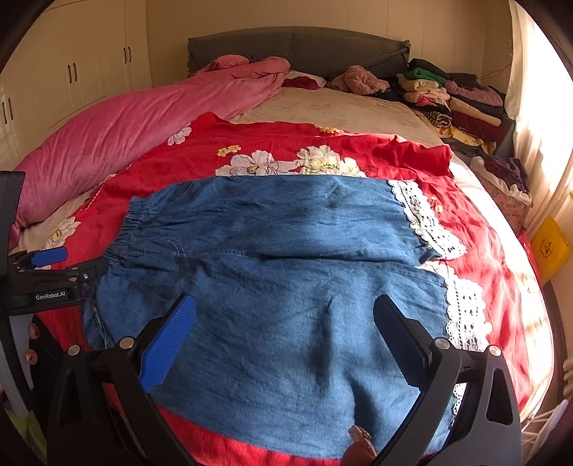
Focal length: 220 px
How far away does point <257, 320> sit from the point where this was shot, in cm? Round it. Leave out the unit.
20

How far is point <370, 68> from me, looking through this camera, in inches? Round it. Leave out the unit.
54

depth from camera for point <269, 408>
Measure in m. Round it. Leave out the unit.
0.15

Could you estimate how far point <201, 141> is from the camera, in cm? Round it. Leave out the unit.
52

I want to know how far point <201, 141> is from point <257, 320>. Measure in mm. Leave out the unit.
506

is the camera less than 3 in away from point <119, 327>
No.

